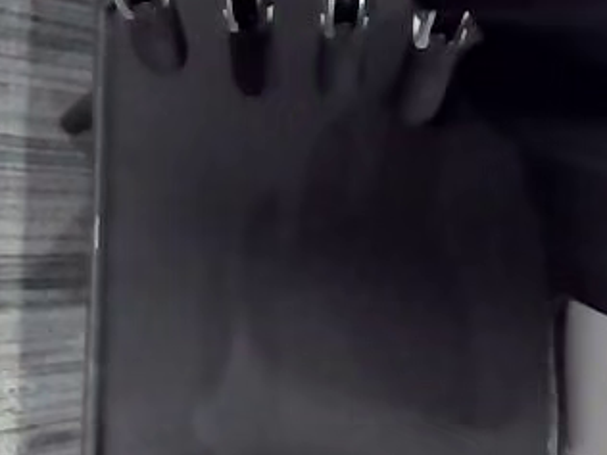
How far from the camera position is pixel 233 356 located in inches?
10.36

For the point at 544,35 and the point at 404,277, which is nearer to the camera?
the point at 544,35

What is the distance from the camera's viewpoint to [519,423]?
0.448 feet

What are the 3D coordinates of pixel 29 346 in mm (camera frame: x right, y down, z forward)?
(-272, 116, 632)

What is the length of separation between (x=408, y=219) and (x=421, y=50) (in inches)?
2.12

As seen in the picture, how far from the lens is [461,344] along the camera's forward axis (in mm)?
152

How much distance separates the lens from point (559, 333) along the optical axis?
75 mm

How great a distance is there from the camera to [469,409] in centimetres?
15.0

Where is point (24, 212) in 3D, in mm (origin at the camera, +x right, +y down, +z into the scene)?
(-276, -18, 614)

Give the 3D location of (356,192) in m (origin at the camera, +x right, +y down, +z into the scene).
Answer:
(0.017, -0.011, 0.187)

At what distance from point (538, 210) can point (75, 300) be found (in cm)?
64.5

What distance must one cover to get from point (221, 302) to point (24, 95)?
44.0 cm

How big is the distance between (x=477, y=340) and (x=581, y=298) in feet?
0.27

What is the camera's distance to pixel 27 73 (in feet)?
1.96

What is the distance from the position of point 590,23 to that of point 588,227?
2.3 centimetres

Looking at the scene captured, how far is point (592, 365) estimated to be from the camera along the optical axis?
2.78 inches

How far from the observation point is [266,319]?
0.782 ft

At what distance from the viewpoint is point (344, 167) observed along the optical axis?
0.628 feet

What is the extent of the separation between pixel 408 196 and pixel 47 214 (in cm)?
54.2
